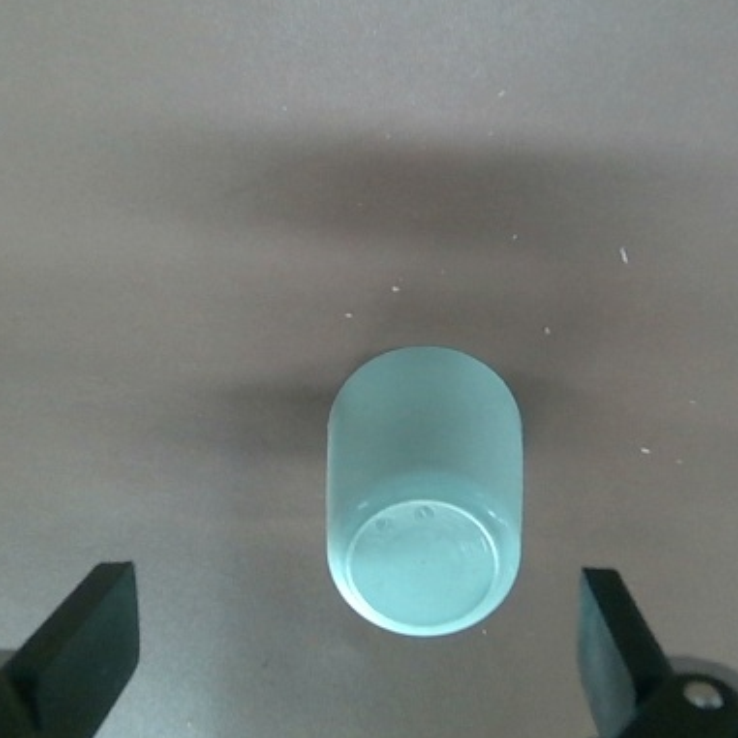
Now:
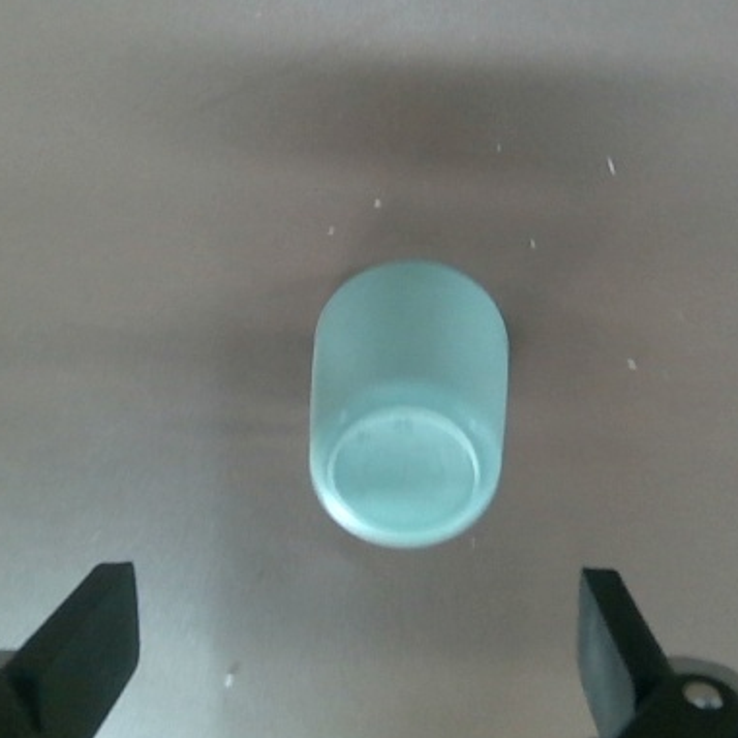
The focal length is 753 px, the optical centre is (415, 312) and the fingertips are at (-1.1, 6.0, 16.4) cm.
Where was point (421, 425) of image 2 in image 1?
[441, 514]
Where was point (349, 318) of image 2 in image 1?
[368, 404]
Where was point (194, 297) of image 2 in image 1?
[210, 379]
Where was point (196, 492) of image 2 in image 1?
[203, 576]
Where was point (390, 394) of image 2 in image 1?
[410, 482]
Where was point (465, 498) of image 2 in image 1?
[485, 589]
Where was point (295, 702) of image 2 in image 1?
out of view
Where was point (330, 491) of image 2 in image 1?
[346, 578]
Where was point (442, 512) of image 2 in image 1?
[461, 602]
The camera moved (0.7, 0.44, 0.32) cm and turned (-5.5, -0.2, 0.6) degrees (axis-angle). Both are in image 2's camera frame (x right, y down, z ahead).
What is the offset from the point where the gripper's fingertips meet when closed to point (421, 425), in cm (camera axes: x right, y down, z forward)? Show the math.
Match in image 1: (441, 514)
Lens distortion: small
Corrected for the turn = (441, 514) rotated by (5.5, 0.2, -0.6) degrees = (445, 438)
Disparity in x = 445 - 421 = 24 px
Pixels from centre = 445 - 415 = 30 px
Depth = (focal length * move right - pixels from centre * move ahead) / disparity = (753 * 0.7 - 30 * 0.32) / 24 = (527.1 - 9.6) / 24 = 517.5 / 24 = 21.6 cm
Right of the camera = (x - centre x) * depth / focal length = (421 - 415) * 21.6 / 753 = 0.2 cm
Down from the camera = (y - centre y) * depth / focal length = (425 - 312) * 21.6 / 753 = 3.2 cm
From the fingertips = (right, down, depth) - fingertips = (0.2, 3.2, 21.6) - (-1.1, 6.0, 16.4) = (1.3, -2.8, 5.2) cm
If I closed now, would that point be between the fingertips? no
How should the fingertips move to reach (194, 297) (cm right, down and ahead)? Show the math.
Match in image 1: (210, 379)
Lens distortion: small
Corrected for the turn = (210, 379) rotated by (5.5, 0.2, -0.6) degrees = (214, 309)
Disparity in x = 214 - 194 = 20 px
Pixels from centre = 214 - 415 = -201 px
Depth = (focal length * move right - pixels from centre * move ahead) / disparity = (753 * 0.7 - (-201) * 0.32) / 20 = (527.1 - (-64.32)) / 20 = 591.42 / 20 = 29.6 cm
Right of the camera = (x - centre x) * depth / focal length = (194 - 415) * 29.6 / 753 = -8.7 cm
Down from the camera = (y - centre y) * depth / focal length = (297 - 312) * 29.6 / 753 = -0.6 cm
From the fingertips = (right, down, depth) - fingertips = (-8.7, -0.6, 29.6) - (-1.1, 6.0, 16.4) = (-7.6, -6.6, 13.2) cm
If I closed now, would that point be between the fingertips? no
